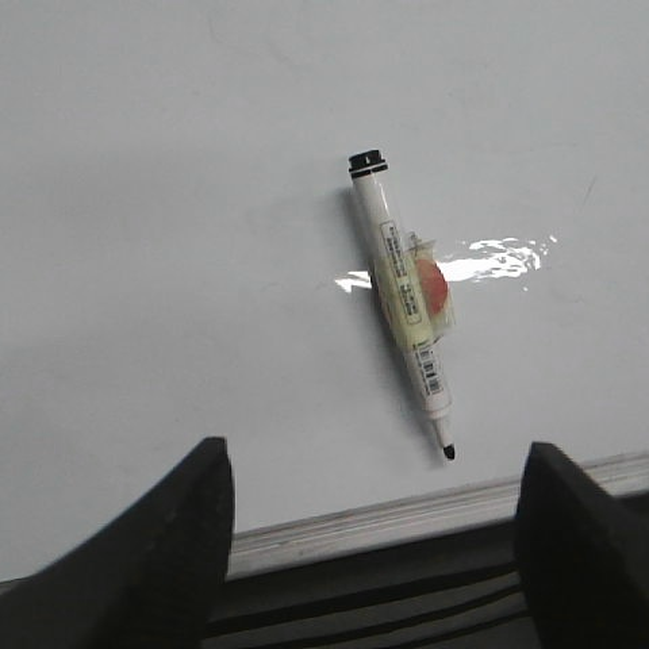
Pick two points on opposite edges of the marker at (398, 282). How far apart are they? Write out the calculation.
Actual size: about 12.0 cm
Endpoints: (369, 152), (431, 426)
Size in the image = sqrt((431 - 369)^2 + (426 - 152)^2) = 281 px
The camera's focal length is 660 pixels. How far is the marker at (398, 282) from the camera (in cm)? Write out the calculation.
Depth = focal length * actual size / size in the image = 660 * 12.0 / 281 = 28.2 cm
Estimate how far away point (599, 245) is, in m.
0.30
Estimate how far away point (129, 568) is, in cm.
7.3
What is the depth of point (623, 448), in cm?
31.6
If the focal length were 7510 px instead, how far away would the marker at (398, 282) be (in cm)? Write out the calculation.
Depth = focal length * actual size / size in the image = 7510 * 12.0 / 281 = 320.7 cm
